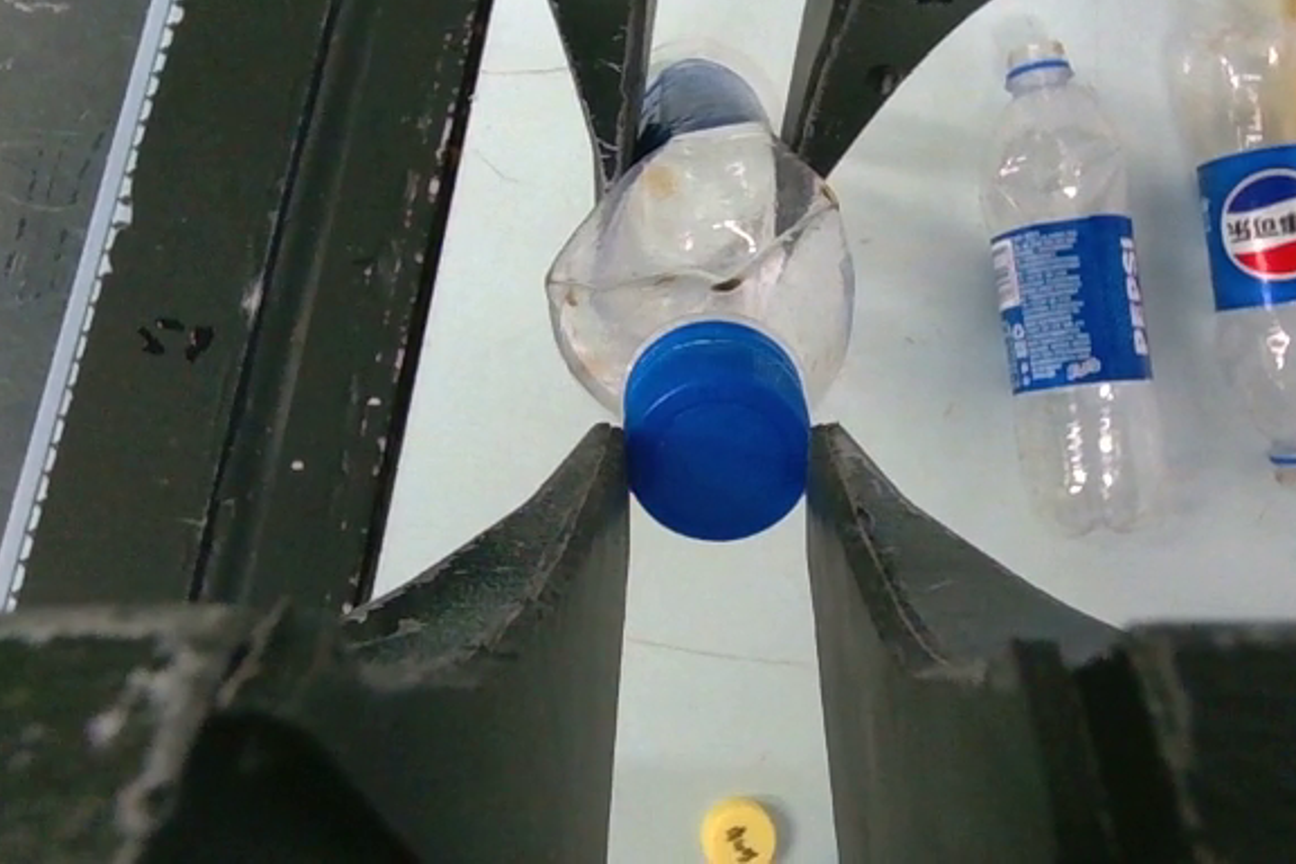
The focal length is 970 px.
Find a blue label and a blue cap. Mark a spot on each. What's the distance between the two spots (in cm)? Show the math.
Blue label: pixel (1060, 262), depth ≈ 43.4 cm
Blue cap: pixel (716, 401), depth ≈ 13.7 cm
Gap across the image ≈ 15.8 cm
Depth gap = 43.4 - 13.7 = 29.7 cm
Total distance = √(gap across the image² + depth gap²) = √(15.8² + 29.7²) = 33.6 cm
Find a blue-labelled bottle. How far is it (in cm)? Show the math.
Pixel: (703, 266)
Opposite edges: (558, 256), (847, 343)
Apparent size = √((847 - 558)² + (343 - 256)²) = 302 px
Physical size ≈ 6.2 cm
Depth = focal length × physical size / apparent size = 970 × 6.2 / 302 = 19.9 cm
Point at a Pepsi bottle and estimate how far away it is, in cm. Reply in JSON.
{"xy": [1247, 104], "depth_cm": 48.6}
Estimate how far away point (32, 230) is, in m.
0.377
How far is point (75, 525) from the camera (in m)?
0.365
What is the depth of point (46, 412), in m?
0.370
